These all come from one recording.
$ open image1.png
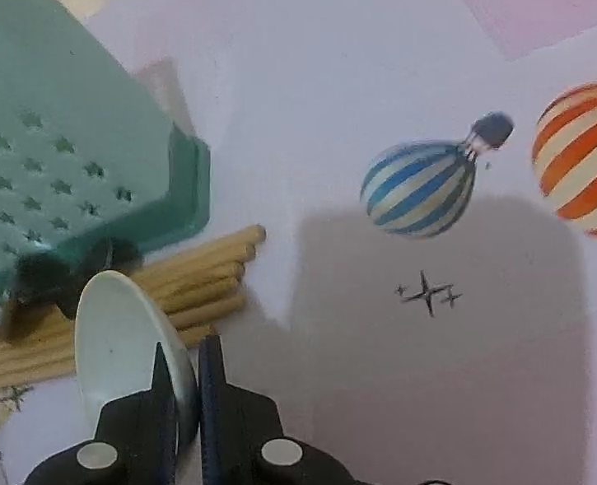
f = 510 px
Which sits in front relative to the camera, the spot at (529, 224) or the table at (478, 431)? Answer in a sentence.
The nearer one is the table at (478, 431).

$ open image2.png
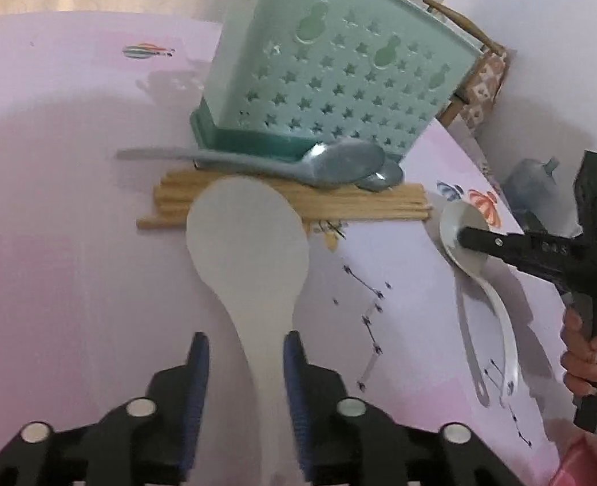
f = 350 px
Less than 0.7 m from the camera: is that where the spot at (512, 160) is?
No

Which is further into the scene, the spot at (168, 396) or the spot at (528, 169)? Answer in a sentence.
The spot at (528, 169) sits farther back.

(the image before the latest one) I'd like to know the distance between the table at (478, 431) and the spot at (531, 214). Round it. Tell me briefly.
roughly 0.07 m

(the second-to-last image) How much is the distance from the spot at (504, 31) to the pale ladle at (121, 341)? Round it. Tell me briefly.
roughly 0.19 m

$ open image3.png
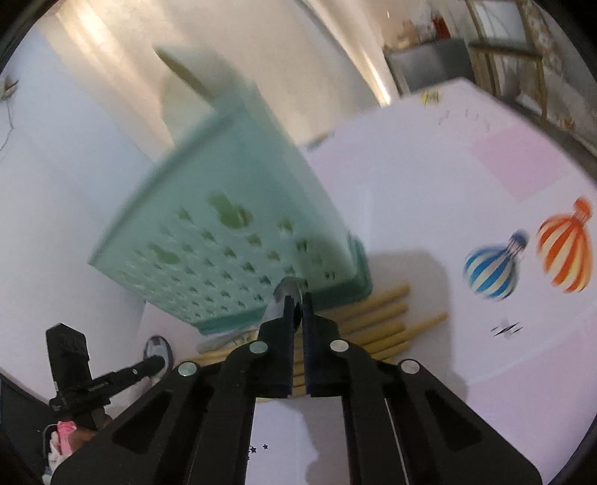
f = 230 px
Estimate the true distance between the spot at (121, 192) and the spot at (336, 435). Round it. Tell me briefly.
Just about 1.59 m.

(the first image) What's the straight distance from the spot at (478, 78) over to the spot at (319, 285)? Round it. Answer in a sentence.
It's about 0.10 m.

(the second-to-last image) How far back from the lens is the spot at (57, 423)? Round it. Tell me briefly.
Roughly 0.09 m from the viewpoint.

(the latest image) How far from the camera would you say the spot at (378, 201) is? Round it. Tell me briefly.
0.21 m from the camera.

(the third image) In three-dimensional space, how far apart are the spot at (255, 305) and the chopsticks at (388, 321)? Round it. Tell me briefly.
Looks like 0.10 m.

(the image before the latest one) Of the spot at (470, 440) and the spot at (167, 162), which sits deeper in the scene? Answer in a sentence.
That's the spot at (167, 162).

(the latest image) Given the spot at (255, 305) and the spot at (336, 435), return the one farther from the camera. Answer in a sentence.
That's the spot at (255, 305).

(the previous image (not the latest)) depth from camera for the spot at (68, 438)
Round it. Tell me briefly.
Around 0.06 m.

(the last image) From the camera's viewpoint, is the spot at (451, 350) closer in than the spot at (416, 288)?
Yes

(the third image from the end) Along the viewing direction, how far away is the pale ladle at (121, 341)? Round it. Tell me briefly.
0.13 m, roughly.

